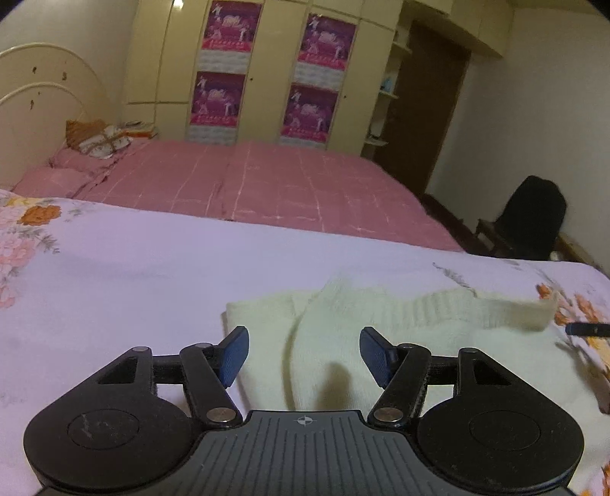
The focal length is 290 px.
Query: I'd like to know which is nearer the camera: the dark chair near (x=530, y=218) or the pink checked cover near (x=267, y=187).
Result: The pink checked cover
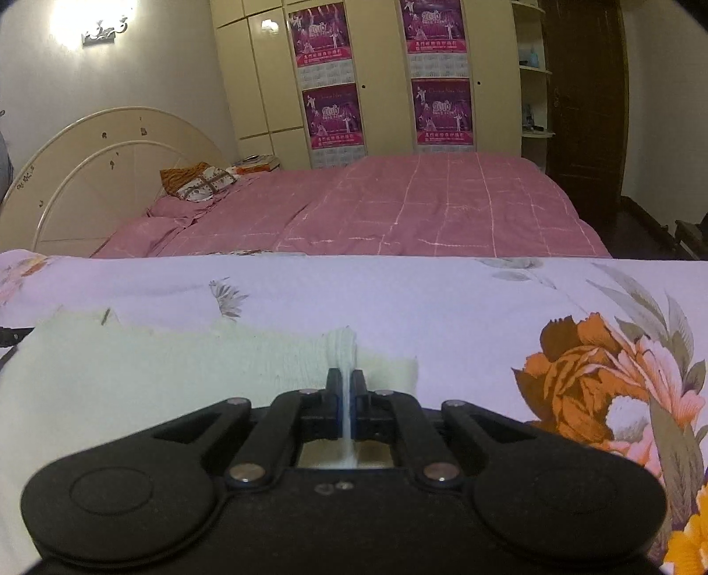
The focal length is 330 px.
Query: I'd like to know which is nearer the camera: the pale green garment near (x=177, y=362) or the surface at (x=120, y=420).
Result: The surface at (x=120, y=420)
